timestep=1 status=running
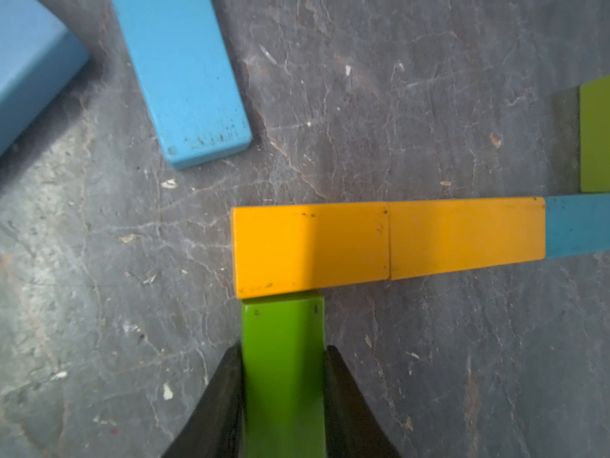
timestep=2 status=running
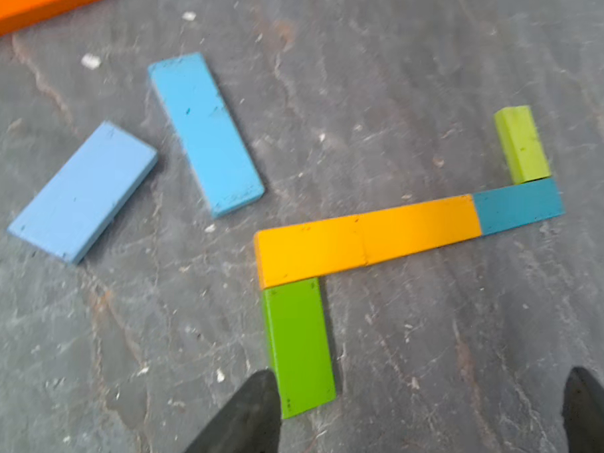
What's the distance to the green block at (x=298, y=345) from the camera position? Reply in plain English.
Its depth is about 26.0 cm.
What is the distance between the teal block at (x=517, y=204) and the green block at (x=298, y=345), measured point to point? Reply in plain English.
roughly 18.8 cm
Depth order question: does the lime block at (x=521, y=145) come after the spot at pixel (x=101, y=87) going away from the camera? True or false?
true
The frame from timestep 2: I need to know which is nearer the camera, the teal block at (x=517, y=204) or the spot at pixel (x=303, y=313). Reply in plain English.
The nearer one is the spot at pixel (x=303, y=313).
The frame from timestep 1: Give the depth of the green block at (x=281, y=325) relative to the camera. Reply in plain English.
It's 8.6 cm away.
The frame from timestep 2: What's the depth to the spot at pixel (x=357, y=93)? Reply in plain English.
Maybe 31.7 cm.
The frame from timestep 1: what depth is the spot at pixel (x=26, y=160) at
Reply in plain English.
About 7.3 cm from the camera.
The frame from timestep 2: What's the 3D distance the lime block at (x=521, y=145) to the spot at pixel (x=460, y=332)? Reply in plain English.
About 14.9 cm, straight-line.
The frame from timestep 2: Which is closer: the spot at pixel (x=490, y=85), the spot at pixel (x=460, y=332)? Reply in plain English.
The spot at pixel (x=460, y=332) is nearer the lens.
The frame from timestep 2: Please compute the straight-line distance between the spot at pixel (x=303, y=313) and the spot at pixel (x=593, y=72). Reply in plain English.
I'd say 38.5 cm.
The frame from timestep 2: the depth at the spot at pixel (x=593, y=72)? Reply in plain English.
40.1 cm from the camera.
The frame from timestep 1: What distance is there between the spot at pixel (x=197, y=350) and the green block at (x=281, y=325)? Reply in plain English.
Close to 3.6 cm.
